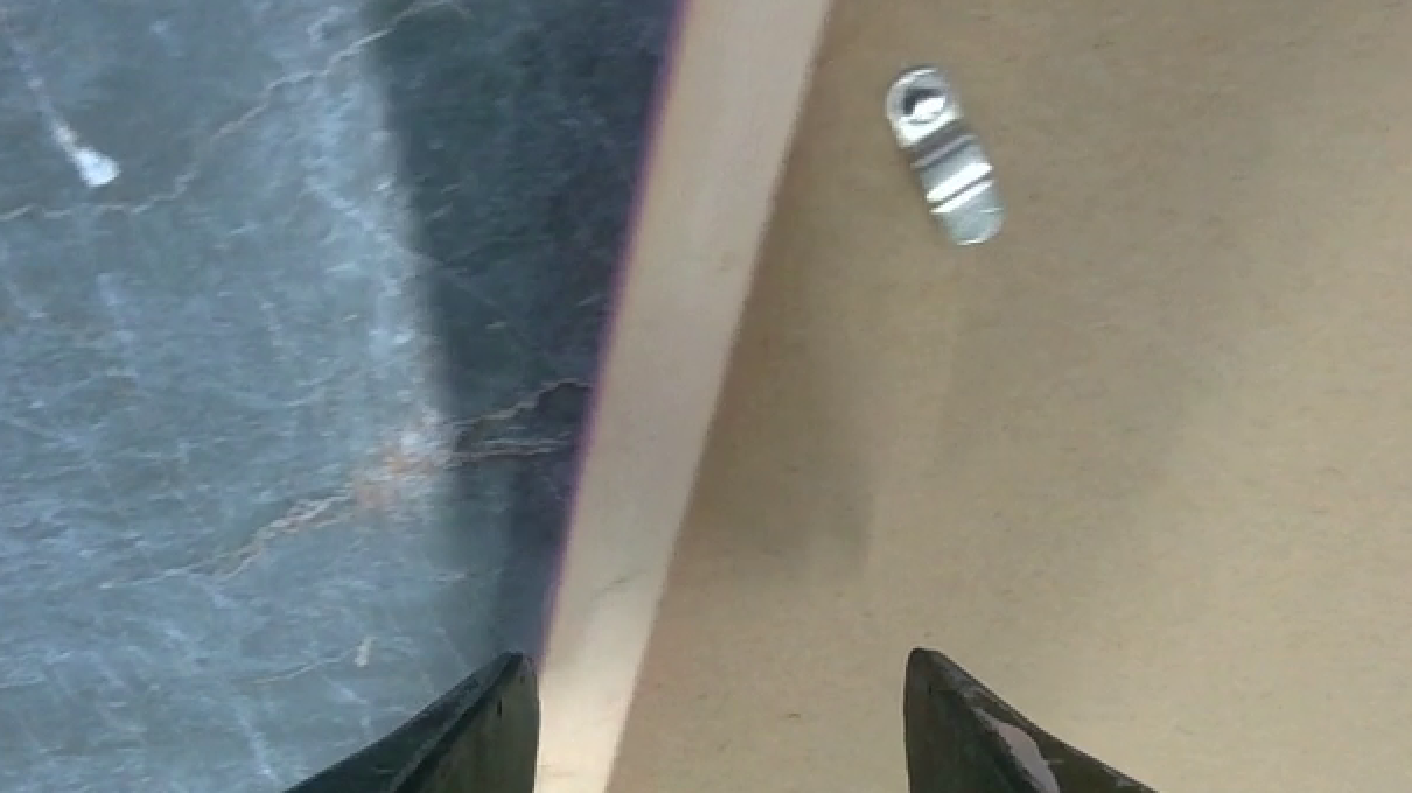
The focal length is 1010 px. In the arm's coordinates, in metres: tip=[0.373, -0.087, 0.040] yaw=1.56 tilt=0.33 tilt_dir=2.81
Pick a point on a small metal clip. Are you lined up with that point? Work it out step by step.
Small metal clip: at (923, 113)
Spot straight below the gripper: (704, 596)
Error right in the image ≈ 0.028 m
Error up in the image ≈ 0.074 m
Image right, in the arm's axes = (cos(yaw), sin(yaw)) = (cos(1.56), sin(1.56)) = (0.011, 1.000)
Image up, in the arm's axes = (-sin(yaw), cos(yaw)) = (-1.000, 0.011)
Move = error right * image right + error up * image up = 0.028 * (0.011, 1.000) + 0.074 * (-1.000, 0.011) = (-0.074, 0.029) m
New position = tip + move = (0.373, -0.087) + (-0.074, 0.029) = (0.299, -0.058) m
Distance to move = sqrt((-0.074)^2 + 0.029^2) = 0.079 m
Lined up (within 0.02 m)? 0.079 >= 0.02, so no
